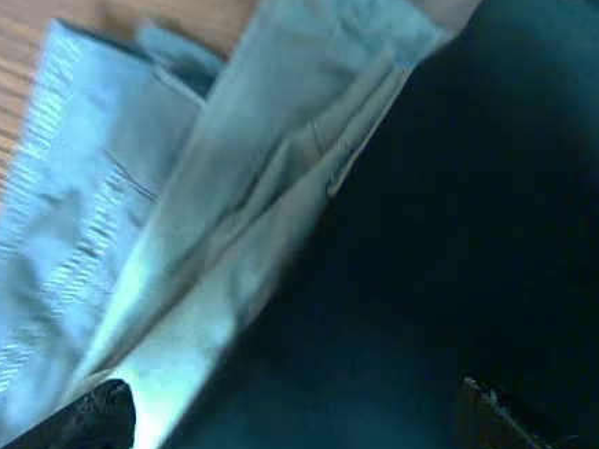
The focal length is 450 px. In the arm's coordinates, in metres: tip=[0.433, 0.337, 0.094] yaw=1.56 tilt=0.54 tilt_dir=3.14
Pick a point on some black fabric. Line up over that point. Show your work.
Black fabric: at (514, 264)
Where the gripper would land: (293, 357)
Offset right in the image ≈ 0.082 m
Offset up in the image ≈ 0.033 m
Image right, in the arm's axes = (cos(yaw), sin(yaw)) = (cos(1.56), sin(1.56)) = (0.011, 1.000)
Image up, in the arm's axes = (-sin(yaw), cos(yaw)) = (-1.000, 0.011)
Move = offset right · image right + offset up · image up = 0.082 · (0.011, 1.000) + 0.033 · (-1.000, 0.011) = (-0.032, 0.082) m
Goal = tip + move = (0.433, 0.337) + (-0.032, 0.082) = (0.401, 0.419) m
Length of the move = √((-0.032)² + 0.082²) = 0.088 m
Lined up before the move (within 0.02 m)? 0.088 ≥ 0.02, so no
